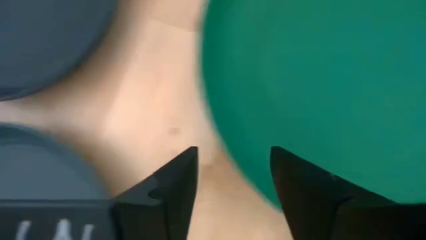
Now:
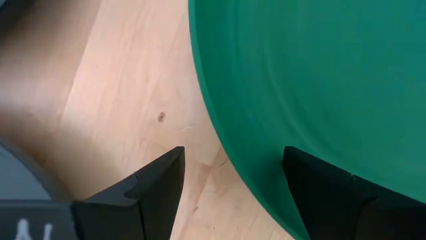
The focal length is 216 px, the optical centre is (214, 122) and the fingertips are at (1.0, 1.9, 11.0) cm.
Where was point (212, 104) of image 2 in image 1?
[212, 115]
